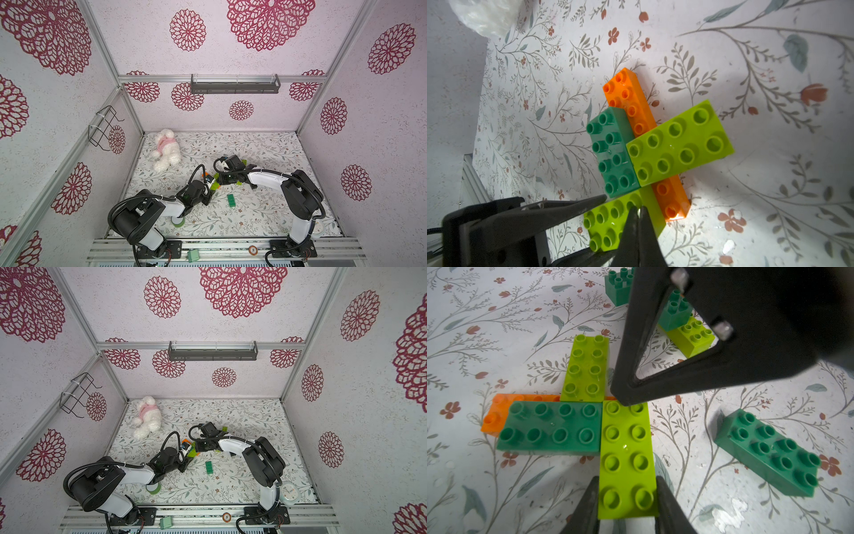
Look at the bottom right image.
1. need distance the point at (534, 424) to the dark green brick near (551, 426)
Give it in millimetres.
11 millimetres.
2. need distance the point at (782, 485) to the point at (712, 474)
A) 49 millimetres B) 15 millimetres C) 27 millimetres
A) 49 millimetres
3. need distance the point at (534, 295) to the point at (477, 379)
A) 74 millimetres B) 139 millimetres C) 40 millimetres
B) 139 millimetres
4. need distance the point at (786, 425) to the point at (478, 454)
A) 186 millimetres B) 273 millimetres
B) 273 millimetres
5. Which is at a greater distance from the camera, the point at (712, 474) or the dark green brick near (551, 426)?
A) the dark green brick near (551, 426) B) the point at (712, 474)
B) the point at (712, 474)
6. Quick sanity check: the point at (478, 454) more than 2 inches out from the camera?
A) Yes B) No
A) Yes
